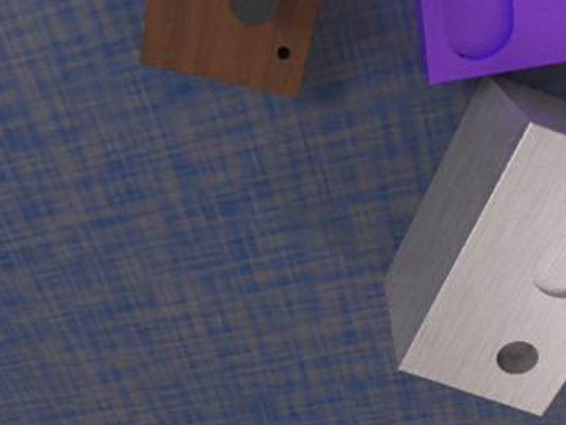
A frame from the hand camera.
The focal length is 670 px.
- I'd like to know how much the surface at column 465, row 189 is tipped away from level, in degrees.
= 90
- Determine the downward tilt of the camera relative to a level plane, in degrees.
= 64
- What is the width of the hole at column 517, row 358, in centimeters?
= 2
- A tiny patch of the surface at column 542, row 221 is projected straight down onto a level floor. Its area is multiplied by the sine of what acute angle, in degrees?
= 90
